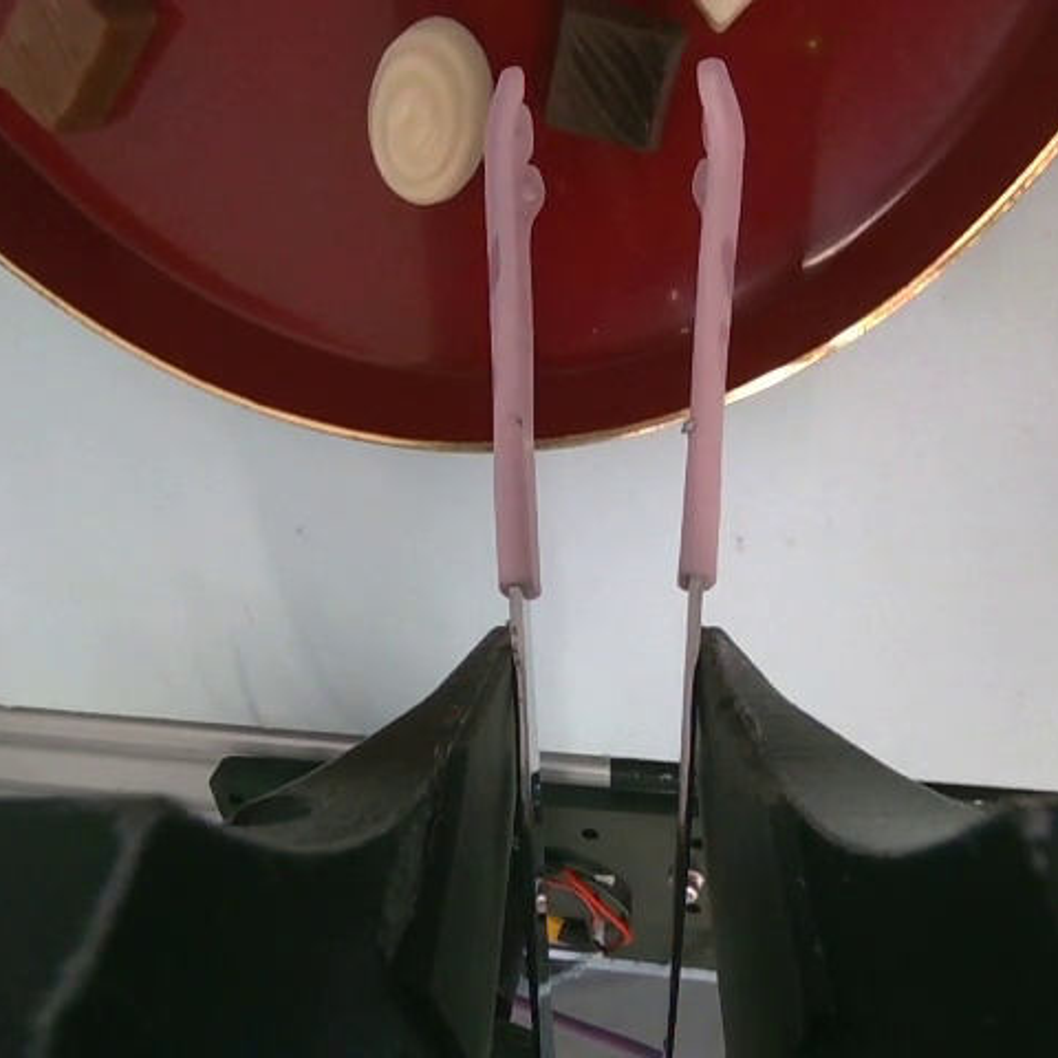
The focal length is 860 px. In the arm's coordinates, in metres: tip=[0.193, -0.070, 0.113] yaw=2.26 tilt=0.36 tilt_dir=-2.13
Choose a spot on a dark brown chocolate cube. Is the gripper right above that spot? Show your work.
Dark brown chocolate cube: pixel (618, 54)
Spot straight below the gripper: (654, 406)
Error right in the image ~ -0.007 m
Error up in the image ~ 0.086 m
Image right, in the arm's axes = (cos(yaw), sin(yaw)) = (cos(2.26), sin(2.26)) = (-0.636, 0.772)
Image up, in the arm's axes = (-sin(yaw), cos(yaw)) = (-0.772, -0.636)
Move = error right * image right + error up * image up = -0.007 * (-0.636, 0.772) + 0.086 * (-0.772, -0.636) = (-0.062, -0.060) m
New position = tip + move = (0.193, -0.070) + (-0.062, -0.060) = (0.131, -0.130) m
Distance to move = sqrt((-0.062)**2 + (-0.060)**2) = 0.086 m
Lined up (within 0.02 m)? 0.086 >= 0.02, so no
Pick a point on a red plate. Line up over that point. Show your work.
Red plate: pixel (225, 232)
Spot straight below the gripper: (654, 406)
Error right in the image ~ -0.113 m
Error up in the image ~ 0.045 m
Image right, in the arm's axes = (cos(yaw), sin(yaw)) = (cos(2.26), sin(2.26)) = (-0.636, 0.772)
Image up, in the arm's axes = (-sin(yaw), cos(yaw)) = (-0.772, -0.636)
Move = error right * image right + error up * image up = -0.113 * (-0.636, 0.772) + 0.045 * (-0.772, -0.636) = (0.037, -0.116) m
New position = tip + move = (0.193, -0.070) + (0.037, -0.116) = (0.230, -0.186) m
Distance to move = sqrt(0.037**2 + (-0.116)**2) = 0.122 m
Lined up before the move (within 0.02 m)? 0.122 >= 0.02, so no
